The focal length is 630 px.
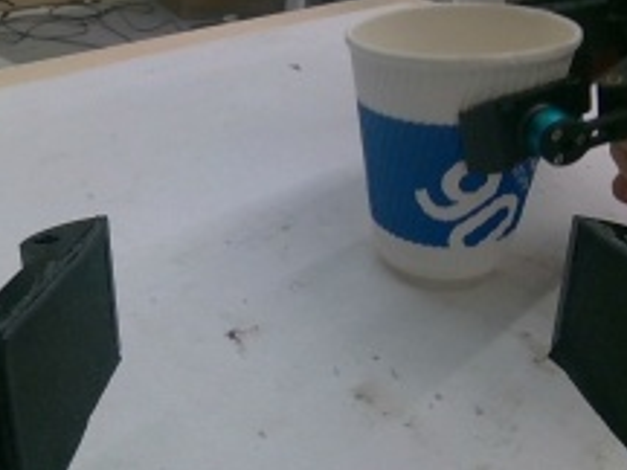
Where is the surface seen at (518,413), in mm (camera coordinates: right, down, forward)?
(69, 61, 217)

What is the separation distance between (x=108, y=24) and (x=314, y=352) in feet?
8.088

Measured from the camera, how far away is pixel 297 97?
42.3cm

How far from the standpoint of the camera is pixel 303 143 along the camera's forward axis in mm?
364

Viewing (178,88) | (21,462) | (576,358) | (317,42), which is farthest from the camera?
(317,42)

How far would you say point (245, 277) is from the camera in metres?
0.257

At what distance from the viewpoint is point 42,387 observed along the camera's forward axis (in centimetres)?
7.6

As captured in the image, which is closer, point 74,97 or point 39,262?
point 39,262

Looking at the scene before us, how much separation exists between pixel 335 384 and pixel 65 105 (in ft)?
0.818

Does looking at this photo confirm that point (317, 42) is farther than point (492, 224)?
Yes

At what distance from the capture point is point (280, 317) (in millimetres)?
240

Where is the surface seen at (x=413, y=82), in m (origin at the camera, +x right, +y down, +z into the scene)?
(0.033, -0.051, 0.213)

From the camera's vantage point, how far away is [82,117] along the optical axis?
354 mm

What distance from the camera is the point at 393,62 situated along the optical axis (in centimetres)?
21.3

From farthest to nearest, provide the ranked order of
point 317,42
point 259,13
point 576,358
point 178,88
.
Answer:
point 259,13
point 317,42
point 178,88
point 576,358

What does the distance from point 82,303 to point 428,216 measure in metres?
0.173

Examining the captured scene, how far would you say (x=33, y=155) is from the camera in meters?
0.313

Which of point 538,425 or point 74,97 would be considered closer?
point 538,425

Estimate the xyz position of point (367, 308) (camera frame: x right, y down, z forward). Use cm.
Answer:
(2.1, 2.9, 25.1)

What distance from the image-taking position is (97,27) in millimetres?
2341

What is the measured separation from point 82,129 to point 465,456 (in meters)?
0.261

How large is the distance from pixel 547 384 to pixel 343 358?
0.243 ft

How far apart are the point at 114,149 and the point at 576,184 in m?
0.259
